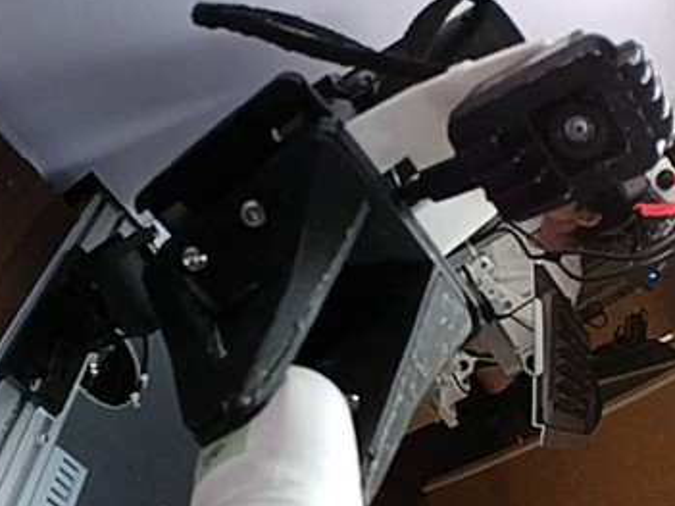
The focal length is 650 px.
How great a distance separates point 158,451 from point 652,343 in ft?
10.205

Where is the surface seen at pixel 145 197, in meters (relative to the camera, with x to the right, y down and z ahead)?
(-0.057, -0.017, 0.187)

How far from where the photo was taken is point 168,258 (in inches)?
6.59

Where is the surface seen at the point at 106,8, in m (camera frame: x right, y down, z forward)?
(-0.240, -0.260, 0.620)

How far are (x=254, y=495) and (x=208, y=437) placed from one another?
0.022 meters

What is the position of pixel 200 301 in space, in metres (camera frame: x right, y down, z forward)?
(-0.035, 0.012, 0.164)

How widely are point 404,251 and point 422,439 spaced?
3346 mm

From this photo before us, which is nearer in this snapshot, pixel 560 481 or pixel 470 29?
pixel 470 29

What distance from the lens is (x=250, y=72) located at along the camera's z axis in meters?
0.662

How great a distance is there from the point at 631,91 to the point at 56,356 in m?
0.536

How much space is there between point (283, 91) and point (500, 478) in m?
2.951

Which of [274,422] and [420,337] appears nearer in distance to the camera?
[274,422]

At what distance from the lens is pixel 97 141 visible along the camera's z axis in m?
0.702

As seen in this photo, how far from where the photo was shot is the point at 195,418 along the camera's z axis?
0.373ft

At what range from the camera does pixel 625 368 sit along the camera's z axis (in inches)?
117.26

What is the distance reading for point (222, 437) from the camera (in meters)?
0.111

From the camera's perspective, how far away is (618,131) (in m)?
0.143

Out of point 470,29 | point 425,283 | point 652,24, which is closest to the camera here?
point 425,283

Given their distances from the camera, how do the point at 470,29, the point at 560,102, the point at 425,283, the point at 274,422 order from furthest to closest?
the point at 470,29
the point at 425,283
the point at 560,102
the point at 274,422

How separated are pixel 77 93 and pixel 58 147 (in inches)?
2.91

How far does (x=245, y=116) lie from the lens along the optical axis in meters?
0.179

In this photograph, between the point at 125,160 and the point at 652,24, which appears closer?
the point at 652,24

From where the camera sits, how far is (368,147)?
192 mm
